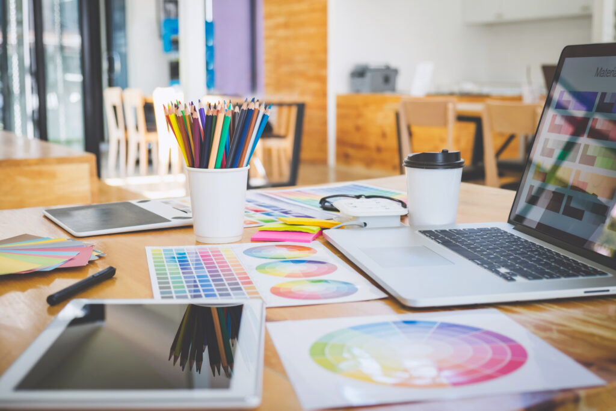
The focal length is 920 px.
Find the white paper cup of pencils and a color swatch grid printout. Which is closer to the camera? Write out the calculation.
White paper cup of pencils: at (218, 161), depth ≈ 115.2 cm
Color swatch grid printout: at (257, 275), depth ≈ 103.1 cm
Compare the depths: 103.1 < 115.2
Answer: color swatch grid printout
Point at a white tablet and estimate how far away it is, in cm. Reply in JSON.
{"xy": [122, 215], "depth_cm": 131.5}
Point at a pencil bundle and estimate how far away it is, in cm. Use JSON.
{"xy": [217, 131], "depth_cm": 113.1}
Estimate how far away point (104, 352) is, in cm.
80.9
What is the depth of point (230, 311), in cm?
89.5
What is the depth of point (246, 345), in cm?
82.6
